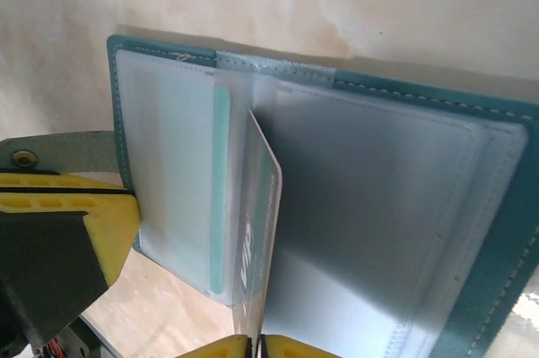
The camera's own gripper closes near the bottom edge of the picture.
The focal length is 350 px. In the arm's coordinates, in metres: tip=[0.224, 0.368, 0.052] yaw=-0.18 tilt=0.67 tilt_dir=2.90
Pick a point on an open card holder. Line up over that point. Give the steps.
Open card holder: at (434, 92)
Going straight down, the gripper lands at: (316, 294)
Error right in the image: about 0.023 m
Error up in the image: about 0.064 m
Image right, in the arm's axes = (cos(yaw), sin(yaw)) = (cos(-0.18), sin(-0.18)) = (0.984, -0.179)
Image up, in the arm's axes = (-sin(yaw), cos(yaw)) = (0.179, 0.984)
Move = error right * image right + error up * image up = 0.023 * (0.984, -0.179) + 0.064 * (0.179, 0.984) = (0.034, 0.059) m
Target = tip + move = (0.224, 0.368) + (0.034, 0.059) = (0.258, 0.427) m
Length of the move = sqrt(0.034^2 + 0.059^2) = 0.068 m
Lined up already (within 0.02 m)? 0.068 >= 0.02, so no
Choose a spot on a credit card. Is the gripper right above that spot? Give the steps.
Credit card: at (265, 215)
Going straight down, the gripper lands at: (316, 294)
Error right in the image: about -0.008 m
Error up in the image: about 0.033 m
Image right, in the arm's axes = (cos(yaw), sin(yaw)) = (cos(-0.18), sin(-0.18)) = (0.984, -0.179)
Image up, in the arm's axes = (-sin(yaw), cos(yaw)) = (0.179, 0.984)
Move = error right * image right + error up * image up = -0.008 * (0.984, -0.179) + 0.033 * (0.179, 0.984) = (-0.002, 0.034) m
Target = tip + move = (0.224, 0.368) + (-0.002, 0.034) = (0.222, 0.402) m
Length of the move = sqrt((-0.002)^2 + 0.034^2) = 0.034 m
Lined up (within 0.02 m)? 0.034 >= 0.02, so no
